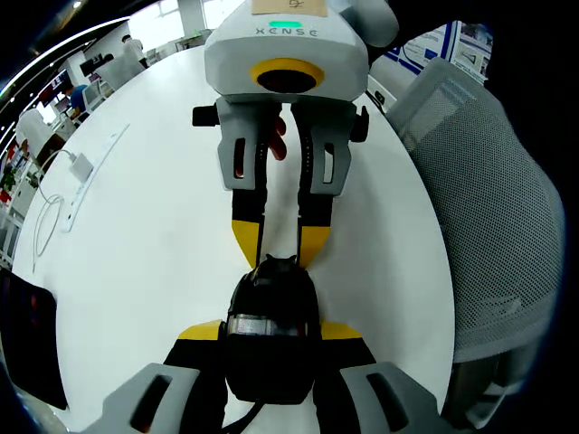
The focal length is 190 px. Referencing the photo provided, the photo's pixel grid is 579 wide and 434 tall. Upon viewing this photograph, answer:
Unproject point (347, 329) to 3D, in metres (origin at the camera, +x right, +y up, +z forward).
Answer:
(0.036, -0.052, 0.085)

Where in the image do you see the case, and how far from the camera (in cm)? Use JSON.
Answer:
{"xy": [272, 339], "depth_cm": 7.1}

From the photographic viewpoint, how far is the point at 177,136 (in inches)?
10.36

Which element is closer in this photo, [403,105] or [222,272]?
[222,272]

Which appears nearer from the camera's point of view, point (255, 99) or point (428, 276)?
point (255, 99)

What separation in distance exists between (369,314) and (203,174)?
0.241 metres

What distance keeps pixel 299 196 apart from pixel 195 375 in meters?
0.119

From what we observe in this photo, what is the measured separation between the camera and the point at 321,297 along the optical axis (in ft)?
0.519

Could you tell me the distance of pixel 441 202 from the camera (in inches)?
8.40

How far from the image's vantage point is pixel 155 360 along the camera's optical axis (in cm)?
12.7

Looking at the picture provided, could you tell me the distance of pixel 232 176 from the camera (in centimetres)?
12.3

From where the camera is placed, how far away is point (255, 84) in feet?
0.219

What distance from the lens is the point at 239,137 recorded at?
0.368 feet

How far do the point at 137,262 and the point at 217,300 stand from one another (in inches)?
4.18

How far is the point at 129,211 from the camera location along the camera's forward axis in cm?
20.1

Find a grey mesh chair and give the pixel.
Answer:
(488, 208)

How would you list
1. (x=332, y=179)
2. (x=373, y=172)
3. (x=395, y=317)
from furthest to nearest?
(x=373, y=172)
(x=395, y=317)
(x=332, y=179)

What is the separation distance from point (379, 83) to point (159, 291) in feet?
2.604

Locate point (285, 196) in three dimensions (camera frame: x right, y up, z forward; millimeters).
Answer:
(8, 35, 203)
